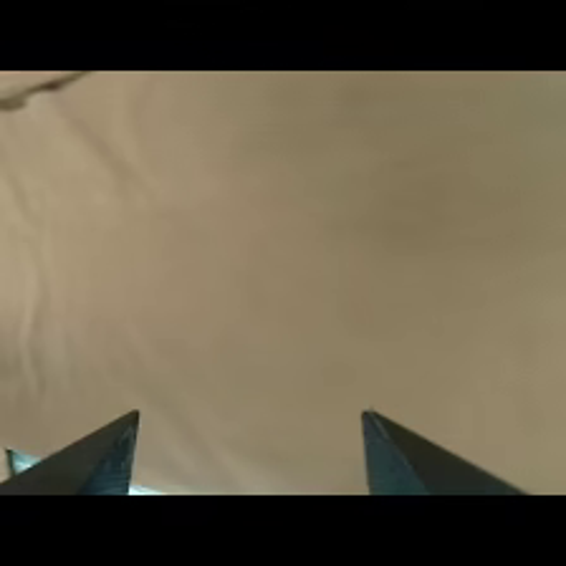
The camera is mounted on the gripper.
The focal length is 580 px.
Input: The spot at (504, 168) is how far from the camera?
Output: 218 mm.
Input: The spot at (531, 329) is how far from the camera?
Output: 220 mm.
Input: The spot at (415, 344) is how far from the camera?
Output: 247 mm.
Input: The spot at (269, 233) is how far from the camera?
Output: 288 mm.
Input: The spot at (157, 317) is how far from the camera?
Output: 343 mm.
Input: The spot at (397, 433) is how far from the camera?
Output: 173 mm.
